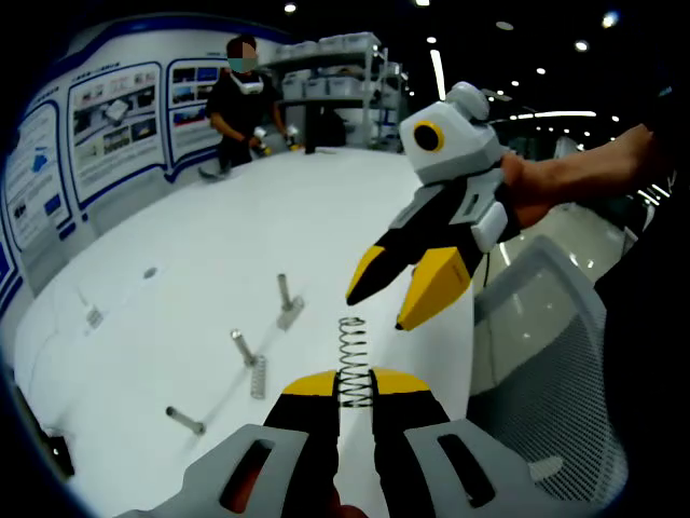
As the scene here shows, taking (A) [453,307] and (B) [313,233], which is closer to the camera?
(A) [453,307]

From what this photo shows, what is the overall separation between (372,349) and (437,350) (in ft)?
0.278

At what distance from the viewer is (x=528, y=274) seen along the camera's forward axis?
0.841 ft

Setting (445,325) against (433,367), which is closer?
(433,367)

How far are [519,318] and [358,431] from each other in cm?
25.7

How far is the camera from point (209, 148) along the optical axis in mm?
1873

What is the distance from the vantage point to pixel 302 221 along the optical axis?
537 millimetres

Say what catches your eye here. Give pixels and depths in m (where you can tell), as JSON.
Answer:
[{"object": "bare pin", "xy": [184, 419], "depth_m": 0.134}, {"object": "spring", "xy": [353, 357]}]

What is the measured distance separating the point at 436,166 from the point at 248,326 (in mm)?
290

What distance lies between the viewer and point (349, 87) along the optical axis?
186.4 cm

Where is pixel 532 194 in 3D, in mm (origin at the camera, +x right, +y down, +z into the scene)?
(169, -64, 154)

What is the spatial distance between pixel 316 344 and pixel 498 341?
26.0cm

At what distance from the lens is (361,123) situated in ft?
6.721

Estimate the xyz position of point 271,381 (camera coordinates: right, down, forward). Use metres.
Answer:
(-0.087, 0.131, 0.223)

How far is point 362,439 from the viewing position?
0.176 metres

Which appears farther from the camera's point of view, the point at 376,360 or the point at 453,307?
the point at 453,307

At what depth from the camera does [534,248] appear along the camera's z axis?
253 mm

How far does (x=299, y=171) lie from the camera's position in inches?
37.99
